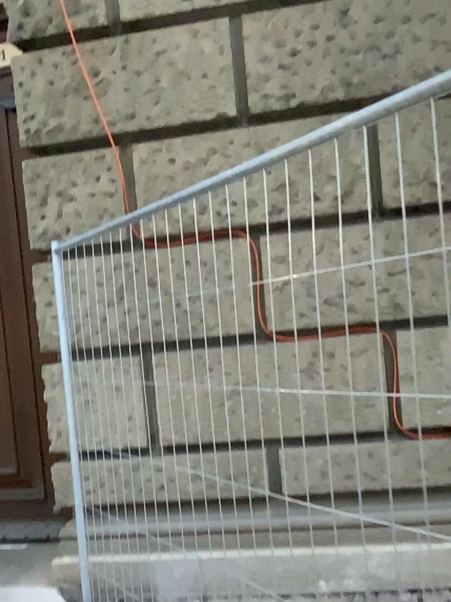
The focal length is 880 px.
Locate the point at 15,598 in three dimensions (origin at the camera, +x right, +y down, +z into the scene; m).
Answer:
(-1.02, 1.44, 4.13)

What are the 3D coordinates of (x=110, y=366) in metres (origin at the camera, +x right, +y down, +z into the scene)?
(-0.45, 0.26, 3.42)

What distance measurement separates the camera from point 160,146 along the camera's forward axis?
4.24 metres

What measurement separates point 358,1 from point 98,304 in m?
1.88

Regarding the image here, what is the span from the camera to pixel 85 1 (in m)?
4.33

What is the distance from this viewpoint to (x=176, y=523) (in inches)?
125

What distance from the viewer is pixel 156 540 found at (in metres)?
3.26

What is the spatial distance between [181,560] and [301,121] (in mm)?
2083

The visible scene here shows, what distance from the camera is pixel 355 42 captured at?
4.16 metres

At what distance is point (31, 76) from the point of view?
4361 mm

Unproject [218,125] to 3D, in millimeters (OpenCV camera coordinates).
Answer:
(-37, -819, 4224)

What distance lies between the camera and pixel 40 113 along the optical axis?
4.34m

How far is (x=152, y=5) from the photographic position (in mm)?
4283

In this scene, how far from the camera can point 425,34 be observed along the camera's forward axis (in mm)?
4122

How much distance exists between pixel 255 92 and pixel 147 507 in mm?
2007
